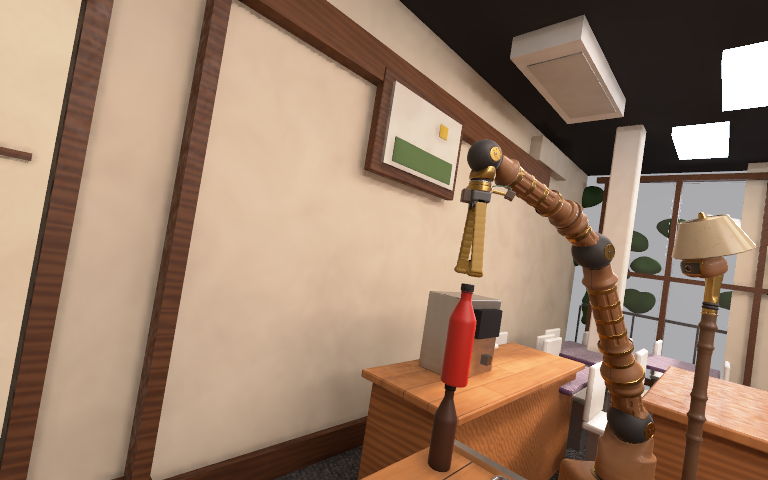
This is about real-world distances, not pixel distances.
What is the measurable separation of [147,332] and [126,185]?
660 mm

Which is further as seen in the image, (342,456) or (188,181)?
(342,456)

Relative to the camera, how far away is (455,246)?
131.93 inches

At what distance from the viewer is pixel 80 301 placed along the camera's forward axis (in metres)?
1.440

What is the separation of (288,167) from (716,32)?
9.715 feet

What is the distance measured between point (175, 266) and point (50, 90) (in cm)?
74.8

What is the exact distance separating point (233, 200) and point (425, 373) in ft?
4.454

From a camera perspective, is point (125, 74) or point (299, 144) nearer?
point (125, 74)

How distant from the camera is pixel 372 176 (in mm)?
2518

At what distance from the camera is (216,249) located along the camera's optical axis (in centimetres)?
180.2

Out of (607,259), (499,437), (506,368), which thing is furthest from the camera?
(506,368)

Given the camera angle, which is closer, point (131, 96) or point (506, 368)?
point (131, 96)

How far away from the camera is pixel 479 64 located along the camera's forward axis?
3.204m

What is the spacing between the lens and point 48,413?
55.16 inches

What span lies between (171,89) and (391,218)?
5.171 ft

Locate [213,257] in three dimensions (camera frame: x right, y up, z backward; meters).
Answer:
(-0.858, -0.088, -1.795)

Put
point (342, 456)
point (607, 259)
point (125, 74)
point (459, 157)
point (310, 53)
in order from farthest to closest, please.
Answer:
point (459, 157), point (342, 456), point (310, 53), point (125, 74), point (607, 259)

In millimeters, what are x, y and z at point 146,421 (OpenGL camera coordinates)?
(-1014, -775, -1523)

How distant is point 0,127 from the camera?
1153 mm

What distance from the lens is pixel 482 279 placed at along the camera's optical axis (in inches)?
148.61

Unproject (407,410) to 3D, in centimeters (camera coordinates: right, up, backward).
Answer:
(10.9, -79.1, -165.3)

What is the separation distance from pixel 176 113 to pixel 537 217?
425.5 cm

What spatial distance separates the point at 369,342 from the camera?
2646mm
